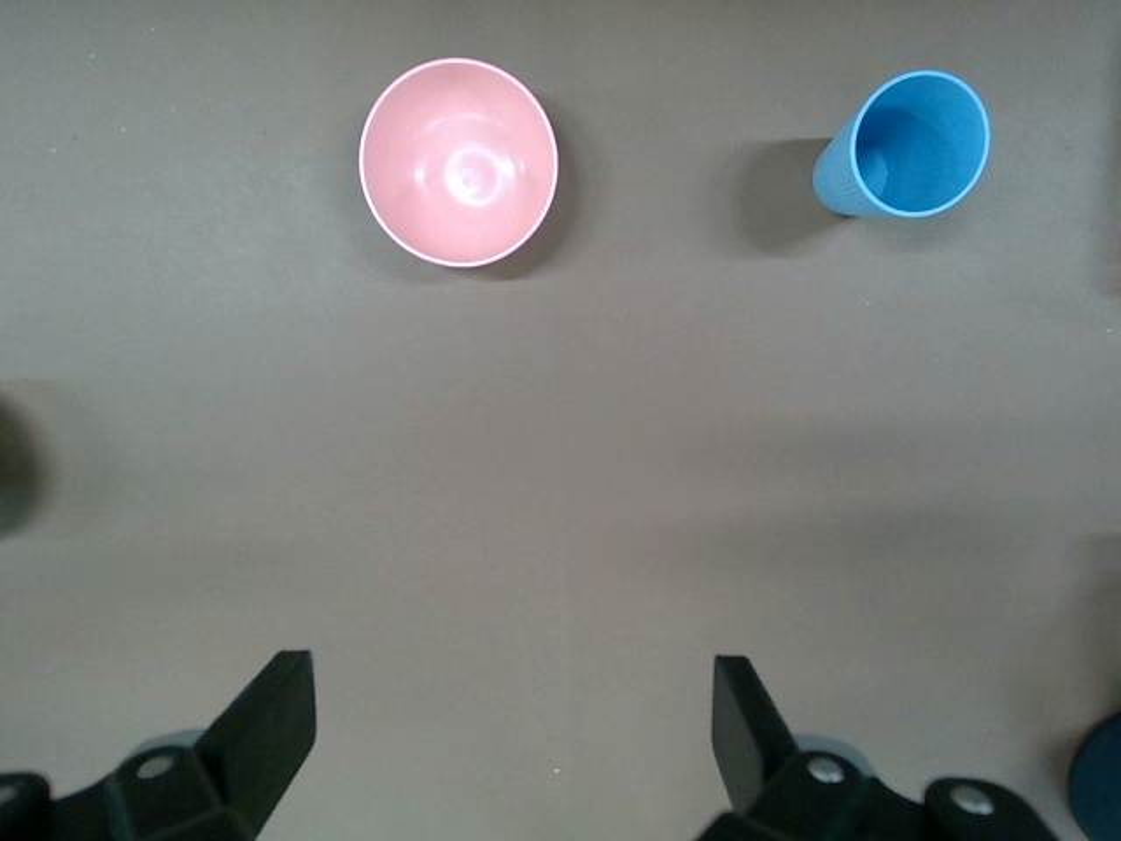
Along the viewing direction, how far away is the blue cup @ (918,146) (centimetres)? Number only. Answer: 45.3
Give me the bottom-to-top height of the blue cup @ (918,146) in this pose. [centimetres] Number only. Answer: 10.5
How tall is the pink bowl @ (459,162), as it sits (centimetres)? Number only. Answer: 5.1
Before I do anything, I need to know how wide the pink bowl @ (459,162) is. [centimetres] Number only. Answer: 13.3
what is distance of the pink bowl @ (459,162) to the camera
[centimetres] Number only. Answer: 49.7
